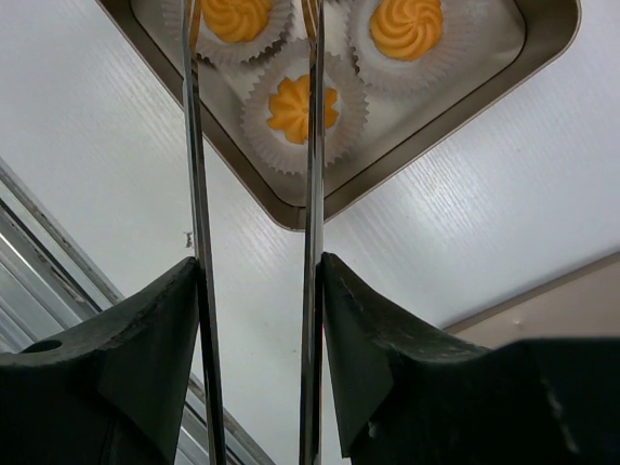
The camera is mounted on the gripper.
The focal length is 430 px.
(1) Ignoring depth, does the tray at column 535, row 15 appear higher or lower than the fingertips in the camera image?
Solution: The tray at column 535, row 15 is higher in the camera image.
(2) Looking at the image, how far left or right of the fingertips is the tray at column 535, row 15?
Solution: Probably 5.9 inches right.
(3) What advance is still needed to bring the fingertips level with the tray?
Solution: Around 5.9 inches to go.
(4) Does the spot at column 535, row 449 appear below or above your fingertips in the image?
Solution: In the image, the spot at column 535, row 449 is below the fingertips.
